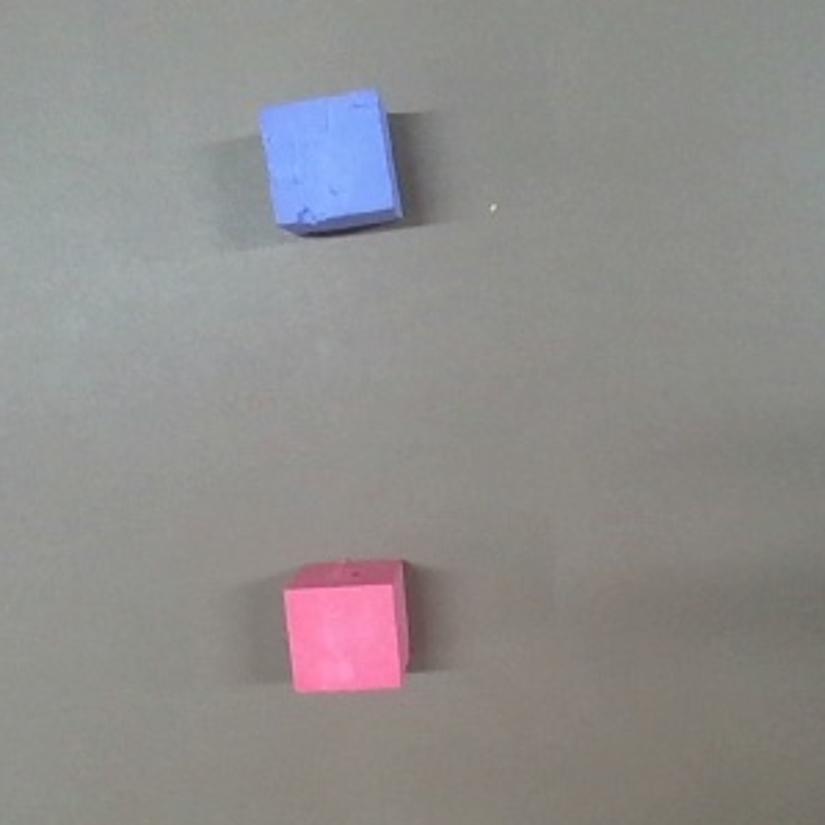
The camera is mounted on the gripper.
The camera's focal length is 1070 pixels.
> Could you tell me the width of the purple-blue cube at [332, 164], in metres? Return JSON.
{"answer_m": 0.062}
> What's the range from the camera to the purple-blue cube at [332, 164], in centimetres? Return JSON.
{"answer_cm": 53.5}
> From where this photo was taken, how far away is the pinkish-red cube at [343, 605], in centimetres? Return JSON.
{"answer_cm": 57.2}
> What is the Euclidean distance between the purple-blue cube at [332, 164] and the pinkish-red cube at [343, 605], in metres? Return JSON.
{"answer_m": 0.227}
